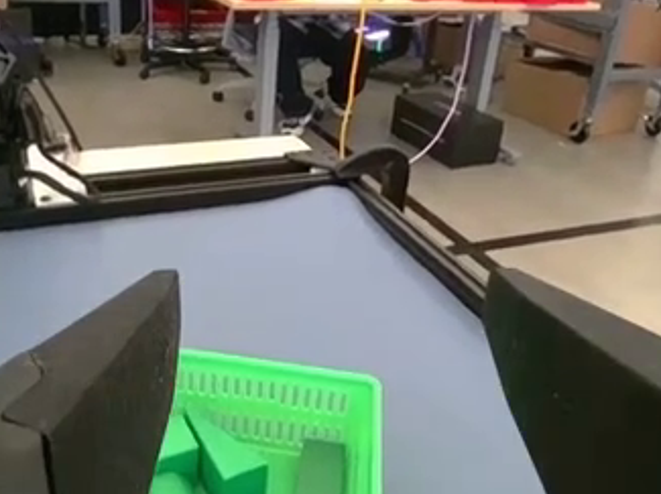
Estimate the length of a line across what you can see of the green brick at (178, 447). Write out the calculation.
Actual size ≈ 2.8 cm
Edges: (176, 472), (182, 418)
Apparent size = √((182 - 176)² + (472 - 418)²) = 54 px
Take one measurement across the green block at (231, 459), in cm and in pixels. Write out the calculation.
Actual size ≈ 3.1 cm
Edges: (200, 467), (258, 454)
Apparent size = √((258 - 200)² + (467 - 454)²) = 59 px
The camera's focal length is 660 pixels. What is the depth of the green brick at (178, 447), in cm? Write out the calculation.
Distance from the camera = focal length · actual size / apparent size = 660 · 2.8 / 54 = 34.2 cm
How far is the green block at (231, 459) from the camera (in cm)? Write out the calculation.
Distance from the camera = focal length · actual size / apparent size = 660 · 3.1 / 59 = 34.7 cm
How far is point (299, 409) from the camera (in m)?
0.382
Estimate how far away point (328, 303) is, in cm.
53.6
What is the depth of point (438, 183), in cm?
276.5
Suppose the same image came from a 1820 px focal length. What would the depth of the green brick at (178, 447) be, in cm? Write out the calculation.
Distance from the camera = focal length · actual size / apparent size = 1820 · 2.8 / 54 = 94.4 cm
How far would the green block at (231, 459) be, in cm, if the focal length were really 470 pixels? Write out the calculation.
Distance from the camera = focal length · actual size / apparent size = 470 · 3.1 / 59 = 24.7 cm
